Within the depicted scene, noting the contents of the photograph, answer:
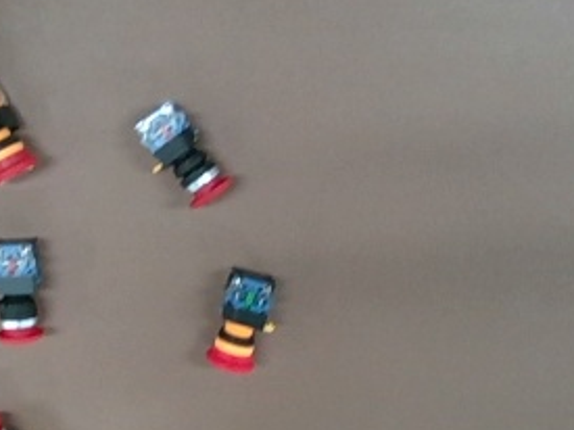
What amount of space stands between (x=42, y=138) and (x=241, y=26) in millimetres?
173

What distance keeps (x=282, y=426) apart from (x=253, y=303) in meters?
0.118

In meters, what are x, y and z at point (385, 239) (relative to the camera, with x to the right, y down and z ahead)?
(0.074, 0.019, 0.650)

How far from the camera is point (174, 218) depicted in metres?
0.626

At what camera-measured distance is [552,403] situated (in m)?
0.693

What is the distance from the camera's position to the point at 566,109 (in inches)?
25.53

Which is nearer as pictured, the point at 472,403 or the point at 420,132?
the point at 420,132

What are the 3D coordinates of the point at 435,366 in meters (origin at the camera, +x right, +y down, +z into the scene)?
(0.117, 0.122, 0.674)

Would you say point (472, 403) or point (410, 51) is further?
point (472, 403)

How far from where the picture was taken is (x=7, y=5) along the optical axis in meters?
0.583

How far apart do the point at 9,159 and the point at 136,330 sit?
16.9 cm

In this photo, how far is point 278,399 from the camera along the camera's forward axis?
2.176 ft

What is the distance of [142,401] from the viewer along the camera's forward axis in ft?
2.132

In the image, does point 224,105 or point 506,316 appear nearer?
point 224,105

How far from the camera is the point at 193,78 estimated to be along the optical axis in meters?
0.609

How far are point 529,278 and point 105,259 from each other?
33.5 cm

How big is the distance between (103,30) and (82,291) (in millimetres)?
204

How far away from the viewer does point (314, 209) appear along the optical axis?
639mm

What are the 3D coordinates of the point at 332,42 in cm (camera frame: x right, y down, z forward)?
(3.3, -12.9, 61.7)

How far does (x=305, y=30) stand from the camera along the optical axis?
2.012ft

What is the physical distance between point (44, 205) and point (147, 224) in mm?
81
